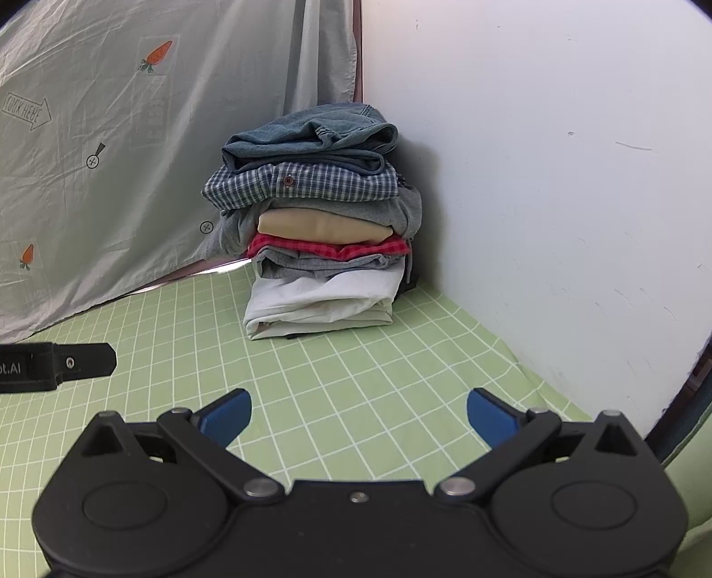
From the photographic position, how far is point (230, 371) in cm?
39.0

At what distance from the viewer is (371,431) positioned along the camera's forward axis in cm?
30.8

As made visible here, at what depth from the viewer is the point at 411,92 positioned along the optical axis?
16.73 inches

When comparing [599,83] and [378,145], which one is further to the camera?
[378,145]

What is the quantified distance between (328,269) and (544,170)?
0.297 m

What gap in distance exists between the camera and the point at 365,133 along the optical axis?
36.1 cm

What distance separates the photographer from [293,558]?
1.47 inches

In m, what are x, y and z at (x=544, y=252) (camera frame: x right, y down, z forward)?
(0.203, -0.042, 0.323)

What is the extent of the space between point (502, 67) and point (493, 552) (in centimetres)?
38.8

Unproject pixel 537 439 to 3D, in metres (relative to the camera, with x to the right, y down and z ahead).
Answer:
(0.044, 0.036, 0.068)

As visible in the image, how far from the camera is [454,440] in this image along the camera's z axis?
292 mm

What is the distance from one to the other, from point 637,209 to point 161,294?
72.3cm

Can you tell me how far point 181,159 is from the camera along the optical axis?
0.520 metres

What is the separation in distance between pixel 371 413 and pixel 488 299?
22.0 cm

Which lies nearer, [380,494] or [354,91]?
[380,494]

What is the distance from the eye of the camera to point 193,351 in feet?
1.388

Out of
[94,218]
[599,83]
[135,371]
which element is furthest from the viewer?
[94,218]

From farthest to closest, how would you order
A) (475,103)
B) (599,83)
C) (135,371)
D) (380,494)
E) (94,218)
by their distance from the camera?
1. (94,218)
2. (135,371)
3. (475,103)
4. (599,83)
5. (380,494)

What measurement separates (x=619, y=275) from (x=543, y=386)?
0.531 ft

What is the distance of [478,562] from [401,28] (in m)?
0.548

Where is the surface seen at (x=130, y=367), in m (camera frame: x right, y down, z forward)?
(-0.322, 0.105, 0.392)

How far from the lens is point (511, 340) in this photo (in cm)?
39.8
